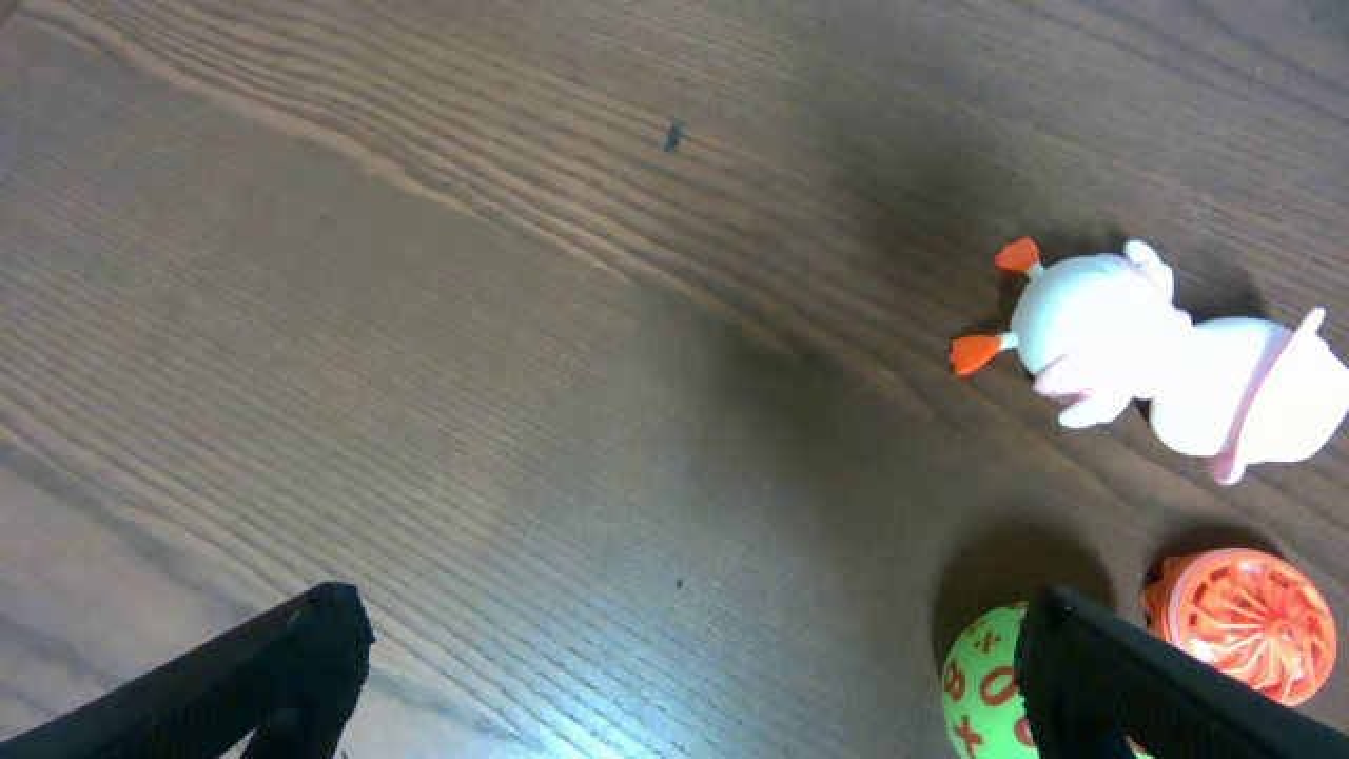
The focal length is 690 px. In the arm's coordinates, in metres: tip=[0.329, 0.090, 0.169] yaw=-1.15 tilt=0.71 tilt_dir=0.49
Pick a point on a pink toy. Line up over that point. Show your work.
Pink toy: at (1244, 380)
Spot straight below the gripper: (701, 580)
Error right in the picture ≈ 0.182 m
Error up in the picture ≈ 0.067 m
Picture right, in the arm's axes = (cos(yaw), sin(yaw)) = (cos(-1.15), sin(-1.15)) = (0.408, -0.913)
Picture up, in the arm's axes = (-sin(yaw), cos(yaw)) = (0.913, 0.408)
Move = error right × picture right + error up × picture up = 0.182 × (0.408, -0.913) + 0.067 × (0.913, 0.408) = (0.135, -0.139) m
Goal = tip + move = (0.329, 0.090) + (0.135, -0.139) = (0.464, -0.049) m
Length of the move = √(0.135² + (-0.139)²) = 0.194 m
Lined up already (within 0.02 m)? 0.194 ≥ 0.02, so no
